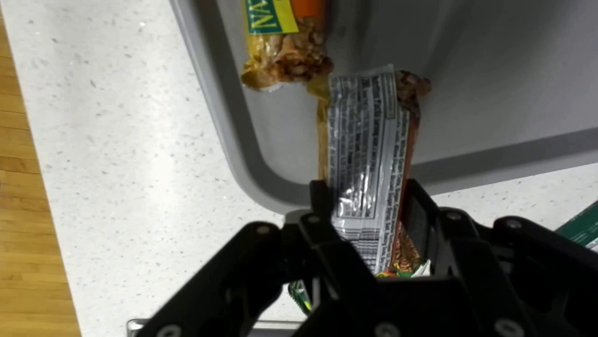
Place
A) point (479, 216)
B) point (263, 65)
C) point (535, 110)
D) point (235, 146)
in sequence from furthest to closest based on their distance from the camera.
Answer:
1. point (479, 216)
2. point (535, 110)
3. point (235, 146)
4. point (263, 65)

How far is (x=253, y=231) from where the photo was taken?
118 mm

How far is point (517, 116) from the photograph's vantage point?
237mm

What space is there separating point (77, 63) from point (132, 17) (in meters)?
0.044

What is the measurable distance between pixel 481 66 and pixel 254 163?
157mm

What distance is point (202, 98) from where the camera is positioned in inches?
8.40

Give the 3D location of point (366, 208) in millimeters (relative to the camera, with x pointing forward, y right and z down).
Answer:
(154, 29, 20)

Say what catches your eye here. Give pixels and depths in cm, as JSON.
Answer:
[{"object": "yellow-wrapped granola bar", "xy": [367, 154], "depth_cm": 14.3}]

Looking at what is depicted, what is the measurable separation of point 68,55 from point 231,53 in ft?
0.298

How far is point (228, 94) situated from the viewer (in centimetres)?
19.9

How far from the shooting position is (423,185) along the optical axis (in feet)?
0.803

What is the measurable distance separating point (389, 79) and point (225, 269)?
9.6 centimetres

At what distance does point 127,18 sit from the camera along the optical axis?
0.185 m

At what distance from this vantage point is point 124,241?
0.890ft

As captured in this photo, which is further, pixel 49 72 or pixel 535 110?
pixel 535 110

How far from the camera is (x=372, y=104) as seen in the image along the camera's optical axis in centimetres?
13.7

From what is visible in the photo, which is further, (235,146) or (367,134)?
(235,146)

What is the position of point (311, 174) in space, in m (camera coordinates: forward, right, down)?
(0.248, 0.007, 0.007)
